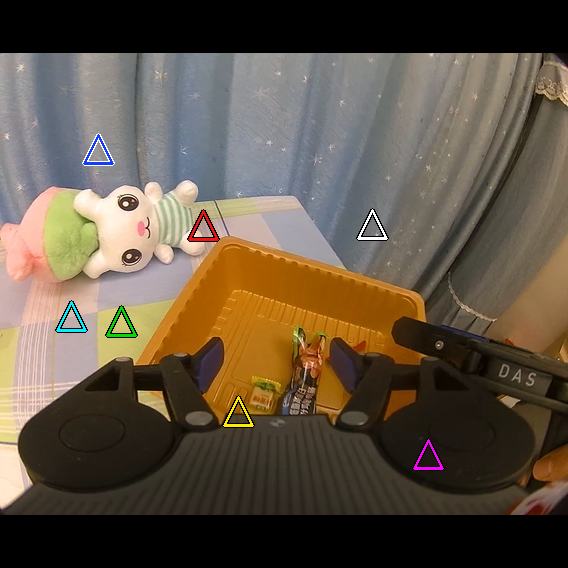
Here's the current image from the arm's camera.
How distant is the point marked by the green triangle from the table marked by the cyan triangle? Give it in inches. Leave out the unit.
3.3
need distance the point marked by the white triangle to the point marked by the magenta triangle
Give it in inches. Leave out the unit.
31.0
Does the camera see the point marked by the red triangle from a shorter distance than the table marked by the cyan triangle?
No
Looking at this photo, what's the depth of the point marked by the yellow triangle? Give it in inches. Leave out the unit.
9.8
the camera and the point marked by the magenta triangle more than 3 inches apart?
No
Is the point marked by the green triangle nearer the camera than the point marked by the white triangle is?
Yes
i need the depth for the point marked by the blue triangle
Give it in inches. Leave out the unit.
13.8
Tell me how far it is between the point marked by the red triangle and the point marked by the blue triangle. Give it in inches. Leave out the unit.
10.0
